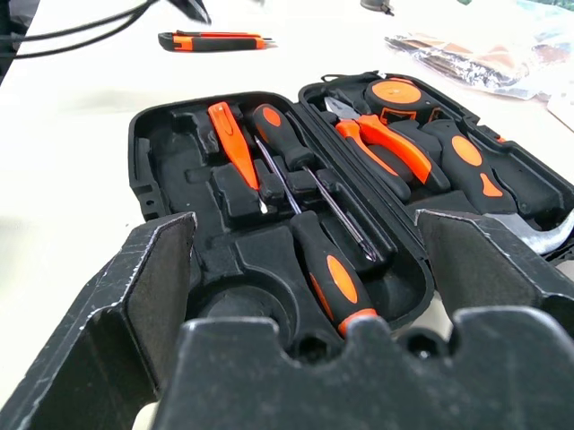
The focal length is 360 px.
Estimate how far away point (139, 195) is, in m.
0.218
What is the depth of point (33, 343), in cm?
17.6
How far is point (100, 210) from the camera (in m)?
0.244
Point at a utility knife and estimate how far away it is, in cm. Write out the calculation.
Pixel: (213, 40)
Edges: (159, 41), (272, 41)
Size in pixels = 272 - 159 = 113 px
True size ≈ 15.2 cm
Distance = focal length * true size / size in pixels = 360 * 15.2 / 113 = 48.4 cm
